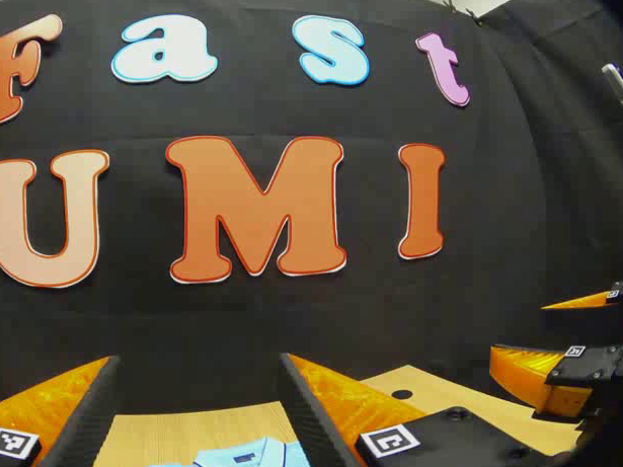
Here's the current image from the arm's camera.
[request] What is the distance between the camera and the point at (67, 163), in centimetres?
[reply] 50.5 centimetres.
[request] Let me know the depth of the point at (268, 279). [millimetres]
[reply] 677 millimetres.
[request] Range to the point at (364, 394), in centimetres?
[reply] 11.5 centimetres.
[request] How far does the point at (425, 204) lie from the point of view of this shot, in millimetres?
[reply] 845 millimetres.
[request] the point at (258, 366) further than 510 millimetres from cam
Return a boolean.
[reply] True
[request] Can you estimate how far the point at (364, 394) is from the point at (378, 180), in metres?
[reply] 0.712 metres.
